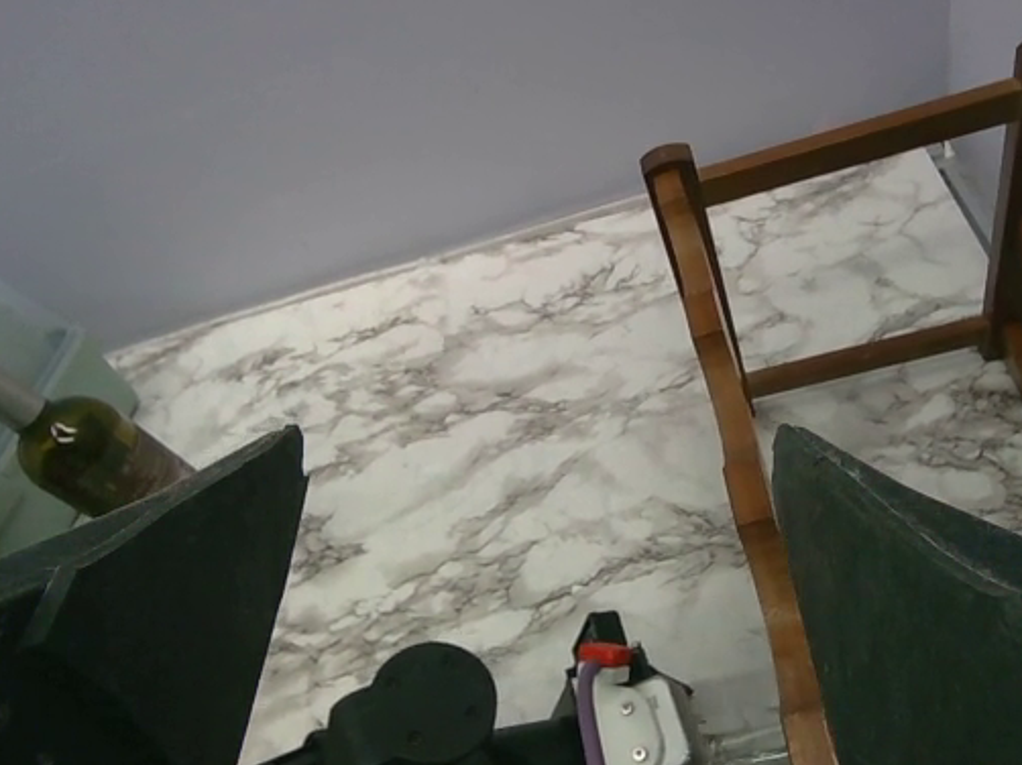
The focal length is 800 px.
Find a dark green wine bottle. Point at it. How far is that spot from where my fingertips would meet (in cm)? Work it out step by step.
Where the fingertips would meet: pixel (534, 448), depth ≈ 14.9 cm
Dark green wine bottle: pixel (82, 450), depth ≈ 56.9 cm
Ahead = object depth - fingertip depth = 56.9 - 14.9 = 42.0 cm
Right of the fingertips ≈ -34.2 cm
Down from the fingertips ≈ 5.8 cm
Straight-line distance = sqrt(ahead^2 + right^2 + down^2) = sqrt(42.0^2 + (-34.2)^2 + 5.8^2) = 54.5 cm
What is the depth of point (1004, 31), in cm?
62.5
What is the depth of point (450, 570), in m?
0.634
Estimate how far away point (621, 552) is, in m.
0.600
